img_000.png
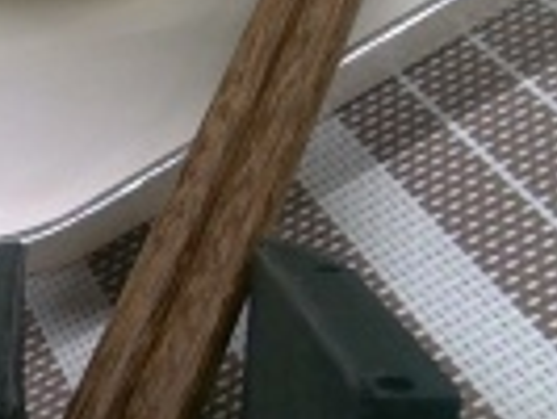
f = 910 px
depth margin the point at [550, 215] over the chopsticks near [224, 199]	0.034 metres
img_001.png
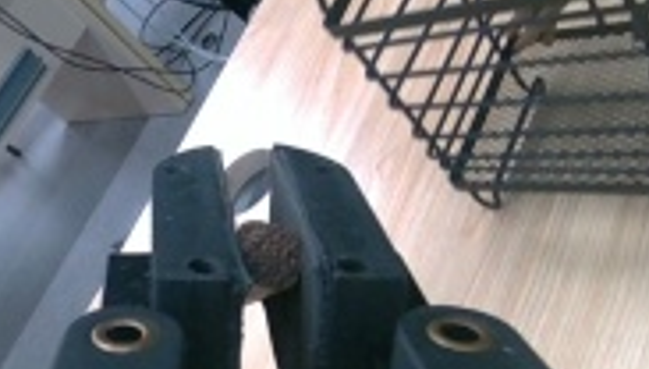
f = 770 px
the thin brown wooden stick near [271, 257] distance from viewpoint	0.092 metres
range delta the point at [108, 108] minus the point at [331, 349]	1.875 metres
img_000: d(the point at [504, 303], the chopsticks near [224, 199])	0.046 metres
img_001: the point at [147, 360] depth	0.066 metres
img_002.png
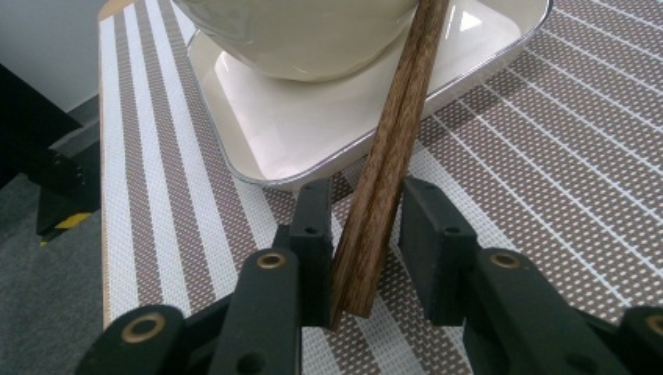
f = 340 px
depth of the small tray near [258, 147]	0.163 metres
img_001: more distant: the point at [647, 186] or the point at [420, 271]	The point at [420, 271]
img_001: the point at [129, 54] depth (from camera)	1.698 metres
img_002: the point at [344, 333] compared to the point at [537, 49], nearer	The point at [344, 333]
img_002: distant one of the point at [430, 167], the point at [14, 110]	The point at [14, 110]
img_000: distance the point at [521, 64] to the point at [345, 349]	0.086 metres
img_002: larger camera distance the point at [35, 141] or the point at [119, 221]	The point at [35, 141]
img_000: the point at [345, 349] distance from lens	0.079 metres
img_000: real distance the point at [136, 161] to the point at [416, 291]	0.048 metres
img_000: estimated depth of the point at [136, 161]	0.147 metres
